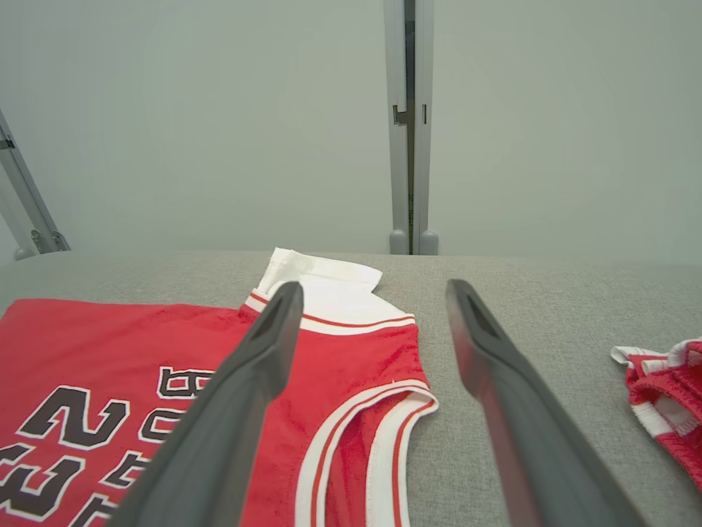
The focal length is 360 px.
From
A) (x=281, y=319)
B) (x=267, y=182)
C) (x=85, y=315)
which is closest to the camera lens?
(x=281, y=319)

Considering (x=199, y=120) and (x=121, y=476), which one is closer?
(x=121, y=476)

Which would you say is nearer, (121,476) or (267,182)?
(121,476)

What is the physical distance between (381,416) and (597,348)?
0.188 meters

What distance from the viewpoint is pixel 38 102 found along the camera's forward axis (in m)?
0.865

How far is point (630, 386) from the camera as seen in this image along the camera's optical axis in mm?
228

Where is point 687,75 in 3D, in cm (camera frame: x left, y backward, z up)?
(-57.0, -57.0, 32.0)

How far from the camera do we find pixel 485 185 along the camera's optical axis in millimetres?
741

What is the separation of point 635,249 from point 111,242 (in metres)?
1.315

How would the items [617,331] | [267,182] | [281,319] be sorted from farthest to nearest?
[267,182] > [617,331] > [281,319]

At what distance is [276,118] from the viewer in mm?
773

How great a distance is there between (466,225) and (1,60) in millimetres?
1160

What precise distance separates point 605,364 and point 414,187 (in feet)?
1.870

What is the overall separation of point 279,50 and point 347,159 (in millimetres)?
249

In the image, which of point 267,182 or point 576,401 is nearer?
point 576,401

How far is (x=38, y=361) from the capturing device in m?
0.322

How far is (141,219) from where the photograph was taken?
982 mm

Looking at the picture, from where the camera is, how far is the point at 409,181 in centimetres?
78.8

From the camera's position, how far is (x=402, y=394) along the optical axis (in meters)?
0.254

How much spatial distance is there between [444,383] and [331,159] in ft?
2.044

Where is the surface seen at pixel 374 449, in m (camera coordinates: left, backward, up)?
(-0.014, -0.215, -0.111)

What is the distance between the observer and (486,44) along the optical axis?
2.038 ft

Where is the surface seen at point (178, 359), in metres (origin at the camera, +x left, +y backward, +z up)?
(0.145, -0.305, -0.081)
